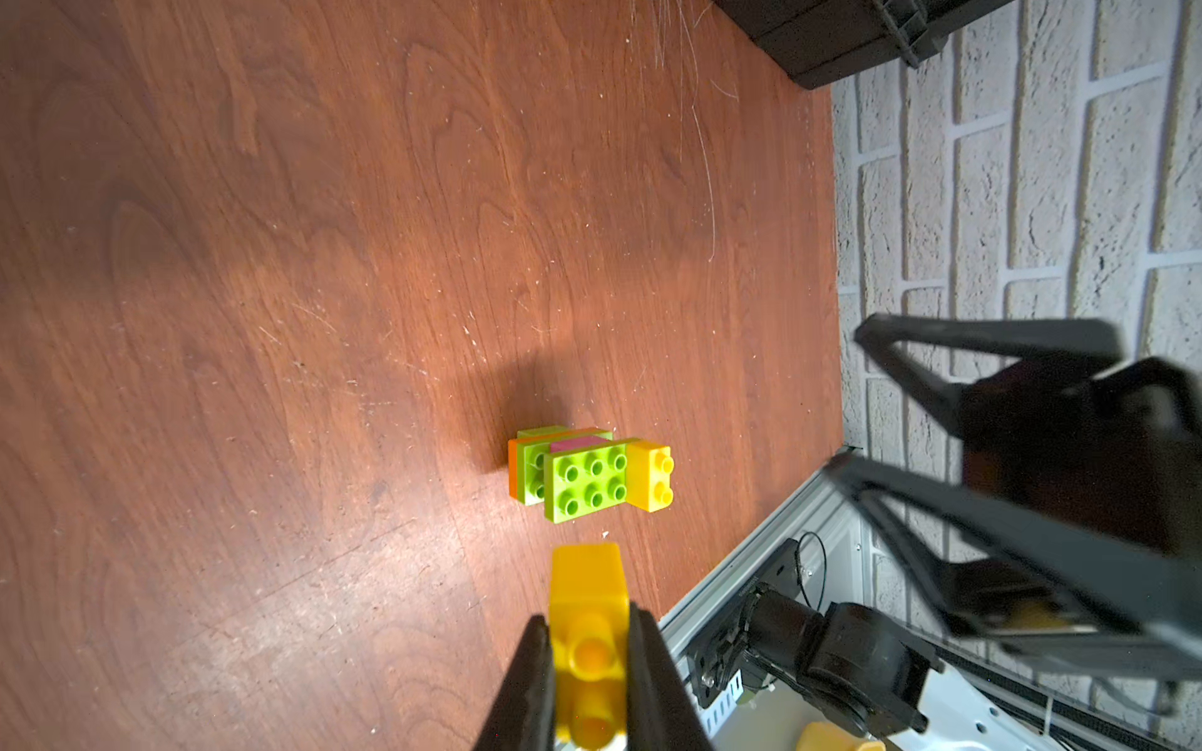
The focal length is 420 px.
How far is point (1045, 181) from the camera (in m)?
0.426
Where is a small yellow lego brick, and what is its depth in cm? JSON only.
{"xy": [590, 601], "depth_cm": 7.9}
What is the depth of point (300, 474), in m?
0.203
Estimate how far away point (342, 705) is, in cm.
22.3
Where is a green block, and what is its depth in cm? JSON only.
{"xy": [586, 473], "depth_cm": 22.6}
